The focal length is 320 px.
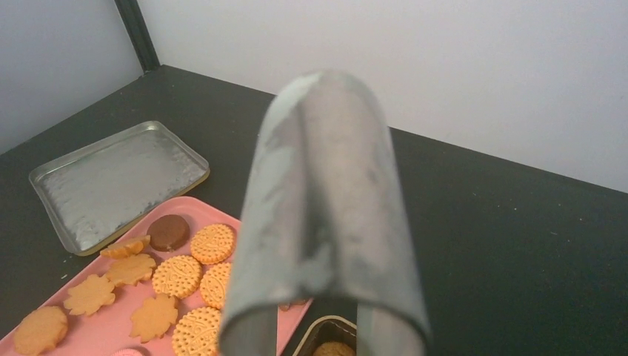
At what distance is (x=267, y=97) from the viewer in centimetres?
58.1

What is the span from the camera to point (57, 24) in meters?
0.547

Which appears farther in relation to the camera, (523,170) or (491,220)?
(523,170)

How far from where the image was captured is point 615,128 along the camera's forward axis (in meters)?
0.385

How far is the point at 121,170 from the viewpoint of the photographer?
1.446ft

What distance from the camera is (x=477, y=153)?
0.461 m

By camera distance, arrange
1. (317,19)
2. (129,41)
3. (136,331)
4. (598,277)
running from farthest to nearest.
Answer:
(129,41)
(317,19)
(598,277)
(136,331)

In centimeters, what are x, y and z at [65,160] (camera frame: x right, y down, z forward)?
(-35.0, -2.6, 45.4)

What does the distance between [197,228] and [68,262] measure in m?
0.140

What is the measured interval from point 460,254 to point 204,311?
0.875 ft

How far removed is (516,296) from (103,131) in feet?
1.987

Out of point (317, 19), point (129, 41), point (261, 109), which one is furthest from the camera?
point (129, 41)

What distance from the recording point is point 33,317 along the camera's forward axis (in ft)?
0.937

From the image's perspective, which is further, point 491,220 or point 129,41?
point 129,41

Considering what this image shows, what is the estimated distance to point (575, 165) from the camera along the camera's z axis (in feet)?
1.421

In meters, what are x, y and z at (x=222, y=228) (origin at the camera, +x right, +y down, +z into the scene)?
(-0.098, 0.055, 0.359)

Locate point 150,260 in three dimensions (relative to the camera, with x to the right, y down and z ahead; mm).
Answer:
(-165, 84, 330)

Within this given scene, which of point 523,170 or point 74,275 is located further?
point 523,170

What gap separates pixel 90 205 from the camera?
0.398m

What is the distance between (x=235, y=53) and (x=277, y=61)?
3.60 inches

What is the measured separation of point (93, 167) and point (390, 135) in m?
0.435

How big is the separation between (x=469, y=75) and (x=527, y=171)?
0.153 meters

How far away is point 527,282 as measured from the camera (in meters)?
0.319
